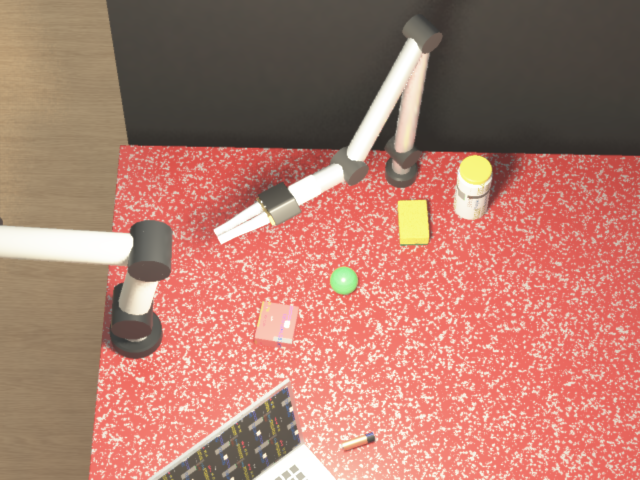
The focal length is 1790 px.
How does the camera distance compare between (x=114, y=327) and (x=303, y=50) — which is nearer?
(x=114, y=327)

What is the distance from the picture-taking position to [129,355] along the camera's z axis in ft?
11.573

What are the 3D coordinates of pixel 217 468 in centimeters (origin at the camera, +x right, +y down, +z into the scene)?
(-18.9, 42.1, 328.8)

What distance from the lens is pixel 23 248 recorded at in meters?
3.310

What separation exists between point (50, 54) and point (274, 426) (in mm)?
1882

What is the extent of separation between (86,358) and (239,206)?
868 mm

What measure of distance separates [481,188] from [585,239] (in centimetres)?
25.9

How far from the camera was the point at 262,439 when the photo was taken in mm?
3330

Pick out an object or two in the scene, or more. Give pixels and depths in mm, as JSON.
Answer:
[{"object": "box", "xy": [276, 325], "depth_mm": 3551}, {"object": "sponge", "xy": [413, 222], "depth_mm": 3669}]

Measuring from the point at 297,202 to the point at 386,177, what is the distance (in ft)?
1.281

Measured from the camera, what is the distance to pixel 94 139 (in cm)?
473.4

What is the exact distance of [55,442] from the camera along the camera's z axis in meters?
4.285

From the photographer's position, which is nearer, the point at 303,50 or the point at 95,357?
the point at 303,50

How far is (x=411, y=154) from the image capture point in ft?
11.997

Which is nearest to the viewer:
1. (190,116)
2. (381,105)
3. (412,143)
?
(381,105)

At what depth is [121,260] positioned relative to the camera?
326.9 cm

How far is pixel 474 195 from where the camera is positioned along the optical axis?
3625mm

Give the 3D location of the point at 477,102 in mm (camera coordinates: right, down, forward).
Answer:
(342, -299, 3881)
